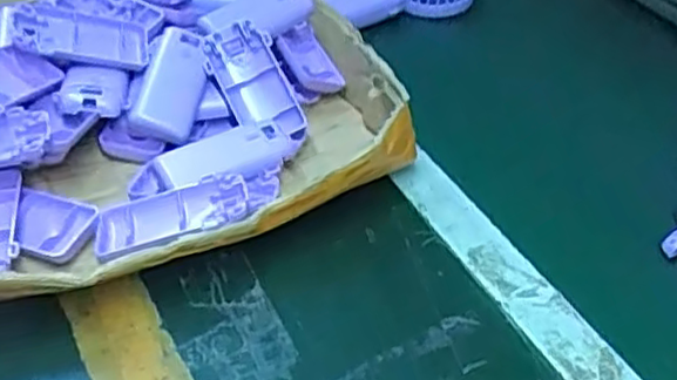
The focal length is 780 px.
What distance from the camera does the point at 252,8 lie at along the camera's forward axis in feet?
2.035

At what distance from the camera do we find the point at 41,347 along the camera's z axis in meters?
0.441

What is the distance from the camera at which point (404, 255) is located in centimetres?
52.0

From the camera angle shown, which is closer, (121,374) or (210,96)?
(121,374)

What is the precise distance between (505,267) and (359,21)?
35.5 centimetres

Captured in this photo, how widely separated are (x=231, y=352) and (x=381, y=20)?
0.443 m

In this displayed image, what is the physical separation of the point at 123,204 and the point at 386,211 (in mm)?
179

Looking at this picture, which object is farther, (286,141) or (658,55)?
(658,55)

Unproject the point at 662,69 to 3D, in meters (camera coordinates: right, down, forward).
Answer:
(0.413, -0.154, 1.007)

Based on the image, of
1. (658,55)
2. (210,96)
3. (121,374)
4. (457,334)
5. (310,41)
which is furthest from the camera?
(658,55)

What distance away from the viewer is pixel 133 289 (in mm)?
470

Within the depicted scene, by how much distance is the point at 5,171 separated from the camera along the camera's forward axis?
1.623ft

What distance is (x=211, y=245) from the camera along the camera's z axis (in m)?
0.465

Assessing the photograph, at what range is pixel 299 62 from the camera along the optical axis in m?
0.635

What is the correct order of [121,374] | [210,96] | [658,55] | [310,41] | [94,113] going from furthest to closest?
[658,55] → [310,41] → [210,96] → [94,113] → [121,374]

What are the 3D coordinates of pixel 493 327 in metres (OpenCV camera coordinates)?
(0.095, 0.084, 0.483)

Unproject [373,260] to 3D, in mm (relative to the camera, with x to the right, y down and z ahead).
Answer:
(23, 46, 513)

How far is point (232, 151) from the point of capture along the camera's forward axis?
0.543 metres

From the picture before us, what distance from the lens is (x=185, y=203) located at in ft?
1.635

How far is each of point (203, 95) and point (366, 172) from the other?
0.487ft

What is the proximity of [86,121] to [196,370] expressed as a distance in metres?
0.201

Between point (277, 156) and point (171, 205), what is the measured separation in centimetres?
8.7
